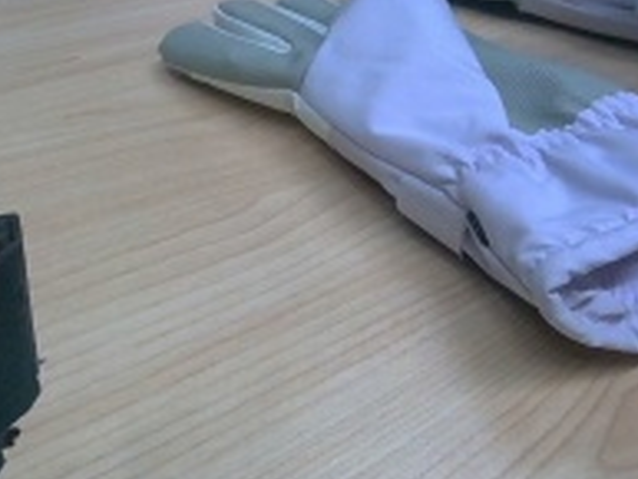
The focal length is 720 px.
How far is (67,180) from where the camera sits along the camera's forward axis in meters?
0.246

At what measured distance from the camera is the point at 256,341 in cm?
18.5

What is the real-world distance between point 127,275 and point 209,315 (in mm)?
30

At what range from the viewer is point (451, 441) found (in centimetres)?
16.1

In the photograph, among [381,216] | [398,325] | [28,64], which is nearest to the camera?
[398,325]

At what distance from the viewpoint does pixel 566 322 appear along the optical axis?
0.169 m

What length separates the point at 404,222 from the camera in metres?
0.229

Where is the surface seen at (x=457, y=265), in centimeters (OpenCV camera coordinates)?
(4.1, 0.8, 21.2)

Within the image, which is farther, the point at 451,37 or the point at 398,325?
the point at 451,37

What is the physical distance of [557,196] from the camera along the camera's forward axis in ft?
0.613

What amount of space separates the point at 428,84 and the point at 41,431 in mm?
146

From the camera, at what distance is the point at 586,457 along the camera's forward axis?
0.517 feet

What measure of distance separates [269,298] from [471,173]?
0.213 ft

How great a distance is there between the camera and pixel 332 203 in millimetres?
238

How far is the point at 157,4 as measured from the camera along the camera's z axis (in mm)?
398

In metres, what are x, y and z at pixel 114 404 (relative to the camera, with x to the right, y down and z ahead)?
(-0.048, 0.038, 0.167)

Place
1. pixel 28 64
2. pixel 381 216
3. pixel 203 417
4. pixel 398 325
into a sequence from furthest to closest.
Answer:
pixel 28 64 → pixel 381 216 → pixel 398 325 → pixel 203 417

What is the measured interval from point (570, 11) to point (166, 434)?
291 mm

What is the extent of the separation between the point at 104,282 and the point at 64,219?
0.036m

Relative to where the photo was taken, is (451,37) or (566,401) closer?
(566,401)

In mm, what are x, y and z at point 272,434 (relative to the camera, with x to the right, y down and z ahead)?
(-10, 44, 161)

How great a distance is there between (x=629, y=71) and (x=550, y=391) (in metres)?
0.212
